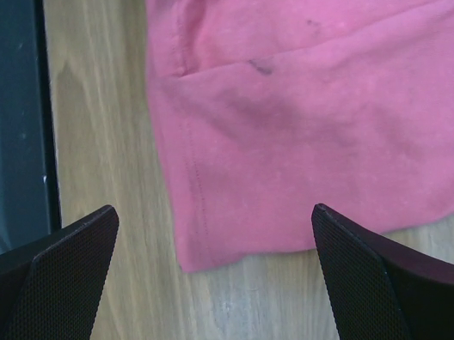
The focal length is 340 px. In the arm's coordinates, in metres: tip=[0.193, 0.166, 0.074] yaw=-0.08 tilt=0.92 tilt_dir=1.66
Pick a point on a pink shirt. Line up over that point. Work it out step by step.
Pink shirt: pixel (333, 82)
Spot straight below the gripper: (238, 203)
Gap right in the image ~ 0.057 m
Gap up in the image ~ 0.069 m
Image right, in the arm's axes = (cos(yaw), sin(yaw)) = (cos(-0.08), sin(-0.08)) = (0.997, -0.080)
Image up, in the arm's axes = (-sin(yaw), cos(yaw)) = (0.080, 0.997)
Move = gap right * image right + gap up * image up = 0.057 * (0.997, -0.080) + 0.069 * (0.080, 0.997) = (0.062, 0.064) m
New position = tip + move = (0.193, 0.166) + (0.062, 0.064) = (0.255, 0.230) m
Distance to move = sqrt(0.062**2 + 0.064**2) = 0.089 m
Lined up before moving (within 0.02 m)? 0.089 >= 0.02, so no
